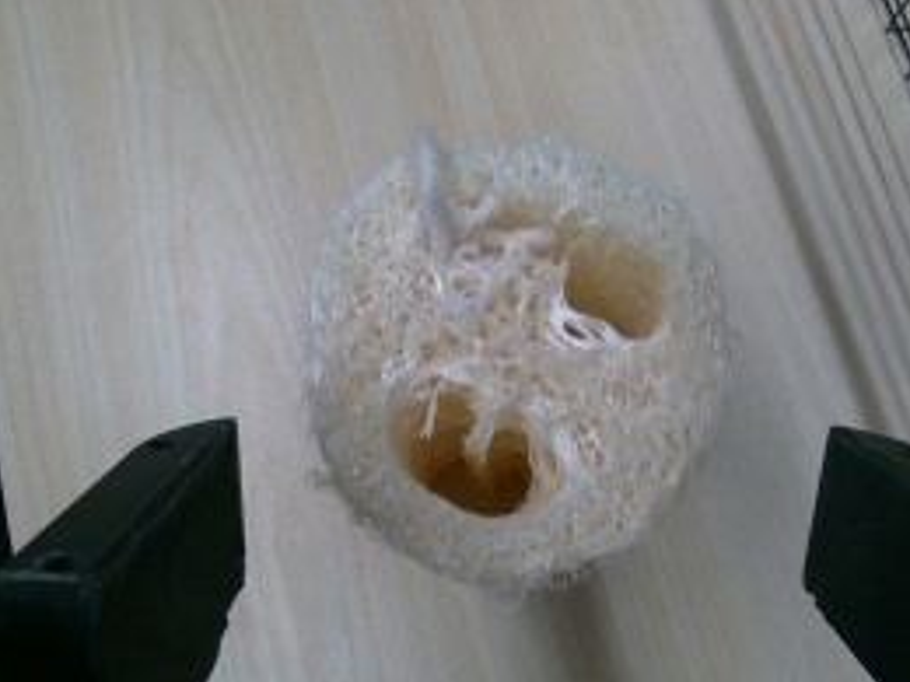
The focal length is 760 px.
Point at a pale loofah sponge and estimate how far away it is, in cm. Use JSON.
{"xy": [516, 393], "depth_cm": 10.4}
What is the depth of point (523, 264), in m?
0.105
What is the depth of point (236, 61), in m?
0.206
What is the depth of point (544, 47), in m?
0.196
